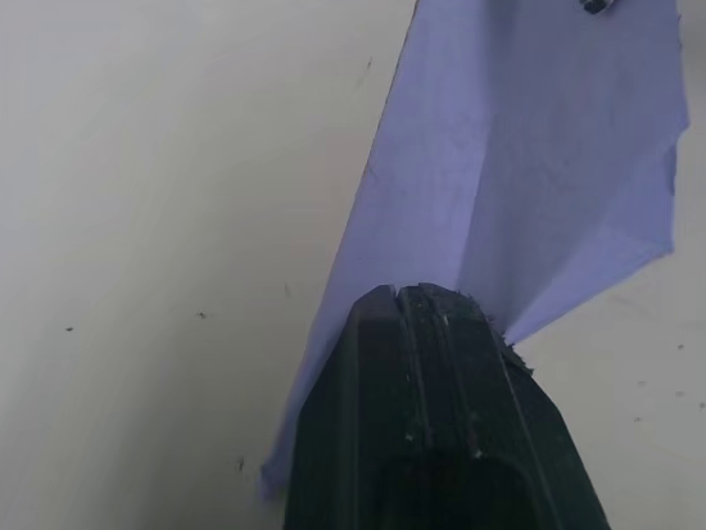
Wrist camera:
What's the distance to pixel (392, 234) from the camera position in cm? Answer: The depth is 10.9 cm.
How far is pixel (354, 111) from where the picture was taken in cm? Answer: 12.7 cm from the camera.
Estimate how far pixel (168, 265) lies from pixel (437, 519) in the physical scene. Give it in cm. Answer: roughly 7.9 cm
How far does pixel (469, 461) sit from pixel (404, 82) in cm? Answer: It comes to 10.3 cm.
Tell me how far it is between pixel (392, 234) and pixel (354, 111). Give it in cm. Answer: Around 3.8 cm, point to point.
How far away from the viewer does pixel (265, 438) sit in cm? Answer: 9.2 cm or so.
